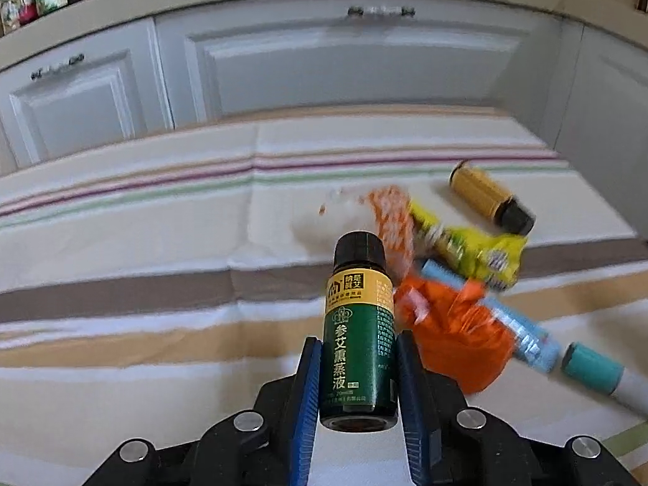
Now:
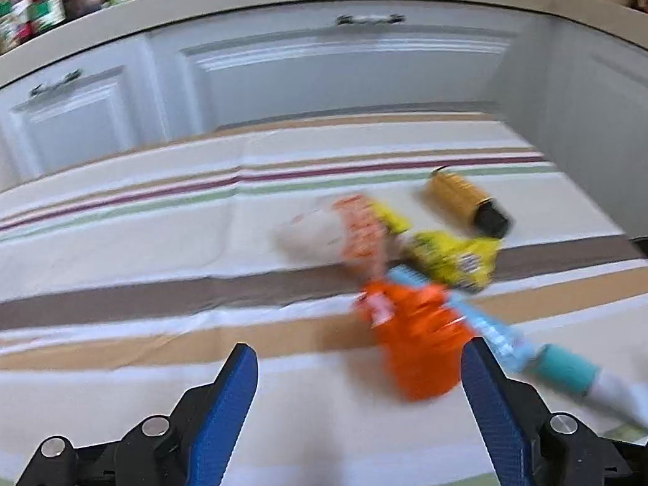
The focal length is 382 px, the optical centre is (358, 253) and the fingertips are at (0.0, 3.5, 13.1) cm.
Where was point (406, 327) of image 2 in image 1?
[445, 325]
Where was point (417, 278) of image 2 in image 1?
[448, 275]
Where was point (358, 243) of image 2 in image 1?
[390, 237]
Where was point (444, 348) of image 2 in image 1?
[481, 346]
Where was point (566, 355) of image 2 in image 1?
[591, 354]
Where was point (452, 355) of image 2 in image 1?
[489, 353]
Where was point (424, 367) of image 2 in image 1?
[463, 365]
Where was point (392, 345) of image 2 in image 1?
[430, 343]
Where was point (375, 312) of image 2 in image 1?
[414, 308]
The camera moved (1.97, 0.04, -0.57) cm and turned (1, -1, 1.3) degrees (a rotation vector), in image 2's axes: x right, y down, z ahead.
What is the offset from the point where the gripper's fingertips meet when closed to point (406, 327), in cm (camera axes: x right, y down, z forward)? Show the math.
Match in image 1: (445, 325)
Lens distortion: small
With the camera's turn undone = (445, 325) rotated by (-1, 1, -1.3) degrees = (454, 330)
Disparity in x = 454 − 406 = 48 px
Pixels from centre = 454 − 358 = 96 px
Depth = (focal length × move right − pixels from centre × move ahead) / disparity = (382 × 1.97 − 96 × (-0.57)) / 48 = (752.54 − (-54.72)) / 48 = 807.26 / 48 = 16.8 cm
Right of the camera = (x − centre x) × depth / focal length = (406 − 358) × 16.8 / 382 = 2.1 cm
Down from the camera = (y − centre y) × depth / focal length = (327 − 253) × 16.8 / 382 = 3.3 cm
Offset = (right, down, depth) − fingertips = (2.1, 3.3, 16.8) − (0.0, 3.5, 13.1) = (2.1, -0.2, 3.7) cm
If I closed now, would that point be between the fingertips? no
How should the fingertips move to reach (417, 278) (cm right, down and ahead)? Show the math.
Match in image 1: (448, 275)
Lens distortion: small
With the camera's turn undone = (448, 275) rotated by (-1, 1, -1.3) degrees = (456, 280)
Disparity in x = 456 − 417 = 39 px
Pixels from centre = 456 − 358 = 98 px
Depth = (focal length × move right − pixels from centre × move ahead) / disparity = (382 × 1.97 − 98 × (-0.57)) / 39 = (752.54 − (-55.86)) / 39 = 808.4 / 39 = 20.7 cm
Right of the camera = (x − centre x) × depth / focal length = (417 − 358) × 20.7 / 382 = 3.2 cm
Down from the camera = (y − centre y) × depth / focal length = (278 − 253) × 20.7 / 382 = 1.4 cm
Offset = (right, down, depth) − fingertips = (3.2, 1.4, 20.7) − (0.0, 3.5, 13.1) = (3.2, -2.1, 7.6) cm
If I closed now, would that point be between the fingertips? no
